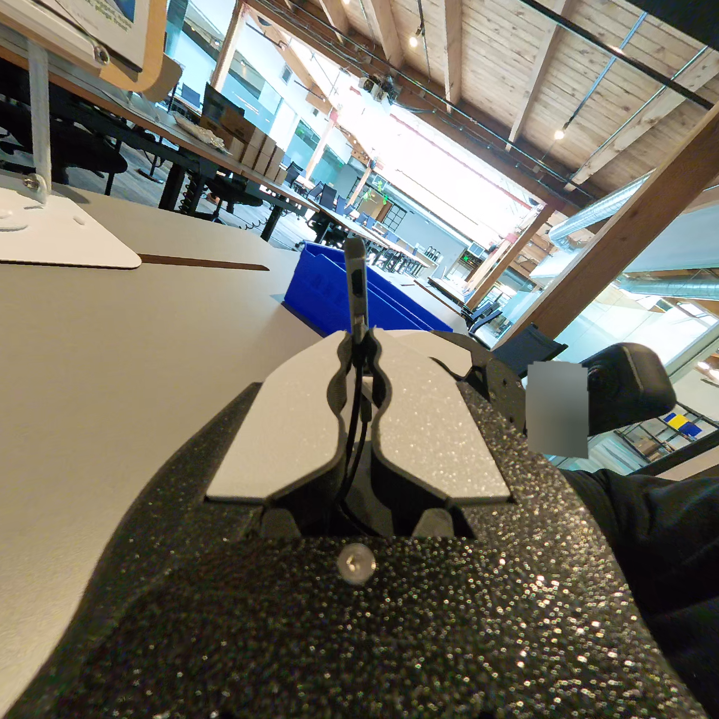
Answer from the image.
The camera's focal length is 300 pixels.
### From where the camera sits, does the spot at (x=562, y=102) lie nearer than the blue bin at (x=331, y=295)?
nope

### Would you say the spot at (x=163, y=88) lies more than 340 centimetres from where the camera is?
nope

